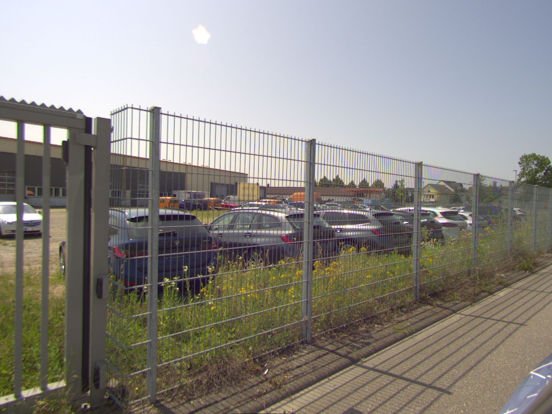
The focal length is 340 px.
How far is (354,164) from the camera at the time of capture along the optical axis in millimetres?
4167

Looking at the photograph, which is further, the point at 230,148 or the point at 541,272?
the point at 541,272

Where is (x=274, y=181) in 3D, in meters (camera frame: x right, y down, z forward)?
(-0.02, -0.23, 3.21)

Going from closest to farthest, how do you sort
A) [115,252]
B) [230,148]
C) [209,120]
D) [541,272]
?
[209,120] < [230,148] < [115,252] < [541,272]

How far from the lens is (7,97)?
211cm

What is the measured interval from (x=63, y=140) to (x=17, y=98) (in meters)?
0.35

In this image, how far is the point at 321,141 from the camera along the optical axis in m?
3.64

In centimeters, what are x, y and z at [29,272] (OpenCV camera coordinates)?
(-570, 146, 777)

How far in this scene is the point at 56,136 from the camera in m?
2.31

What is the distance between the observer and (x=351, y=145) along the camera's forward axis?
12.9ft

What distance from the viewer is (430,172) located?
549cm

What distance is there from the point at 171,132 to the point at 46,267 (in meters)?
8.34

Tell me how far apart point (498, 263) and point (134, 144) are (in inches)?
325

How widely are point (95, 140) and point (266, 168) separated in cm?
140

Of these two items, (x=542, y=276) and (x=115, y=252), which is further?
(x=542, y=276)

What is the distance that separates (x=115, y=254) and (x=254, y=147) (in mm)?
2851

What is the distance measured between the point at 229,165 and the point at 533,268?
855cm

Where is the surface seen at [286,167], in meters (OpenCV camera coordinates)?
(0.10, -0.36, 3.30)

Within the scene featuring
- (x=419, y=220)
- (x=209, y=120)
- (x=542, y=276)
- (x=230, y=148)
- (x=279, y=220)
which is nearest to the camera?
(x=209, y=120)

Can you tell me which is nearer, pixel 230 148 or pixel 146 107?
pixel 146 107

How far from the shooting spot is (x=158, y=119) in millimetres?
2427

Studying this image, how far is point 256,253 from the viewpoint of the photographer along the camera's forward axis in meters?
7.00

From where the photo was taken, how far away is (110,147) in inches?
98.3
